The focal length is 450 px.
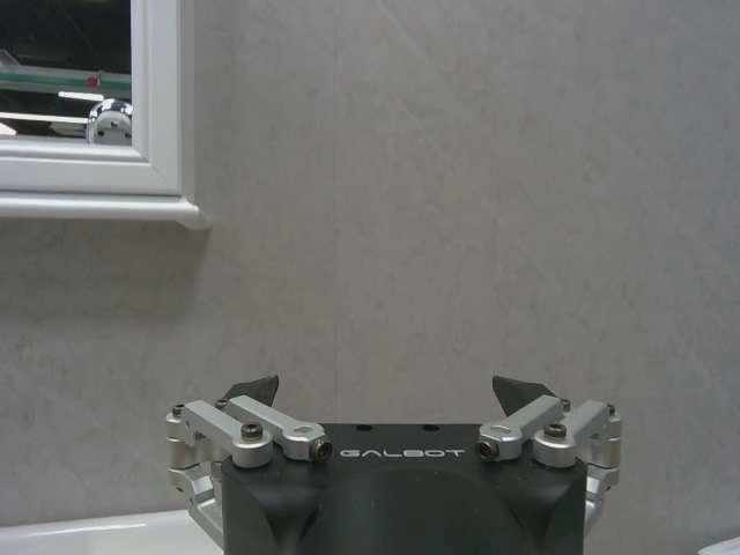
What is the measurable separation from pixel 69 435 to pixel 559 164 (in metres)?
0.787

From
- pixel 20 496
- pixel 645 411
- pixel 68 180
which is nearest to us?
pixel 68 180

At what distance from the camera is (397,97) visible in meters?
0.649

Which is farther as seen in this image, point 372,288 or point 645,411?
point 645,411

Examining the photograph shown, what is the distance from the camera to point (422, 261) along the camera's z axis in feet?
2.162

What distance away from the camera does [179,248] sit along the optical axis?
0.586 m

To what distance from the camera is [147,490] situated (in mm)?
579

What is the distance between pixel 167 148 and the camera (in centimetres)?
47.5

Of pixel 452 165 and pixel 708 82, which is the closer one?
pixel 452 165

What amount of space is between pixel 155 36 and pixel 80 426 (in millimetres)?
470

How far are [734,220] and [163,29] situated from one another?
93.0cm

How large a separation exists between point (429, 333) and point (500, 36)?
18.31 inches

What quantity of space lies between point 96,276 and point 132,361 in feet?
0.380

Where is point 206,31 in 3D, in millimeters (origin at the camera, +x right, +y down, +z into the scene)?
(-209, -328, 590)

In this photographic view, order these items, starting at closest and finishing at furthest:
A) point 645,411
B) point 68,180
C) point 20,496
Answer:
point 68,180 → point 20,496 → point 645,411

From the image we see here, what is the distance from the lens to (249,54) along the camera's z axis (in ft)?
1.977

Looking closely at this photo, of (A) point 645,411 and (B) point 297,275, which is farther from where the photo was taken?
(A) point 645,411

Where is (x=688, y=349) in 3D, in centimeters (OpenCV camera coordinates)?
(55.3, 11.9, 76.4)

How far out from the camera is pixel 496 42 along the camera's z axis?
68.3cm

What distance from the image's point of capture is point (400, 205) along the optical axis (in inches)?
25.63

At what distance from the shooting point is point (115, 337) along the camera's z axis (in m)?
0.569

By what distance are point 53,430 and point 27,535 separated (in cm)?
11.9

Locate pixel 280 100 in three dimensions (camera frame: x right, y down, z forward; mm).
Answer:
(-115, -246, 612)
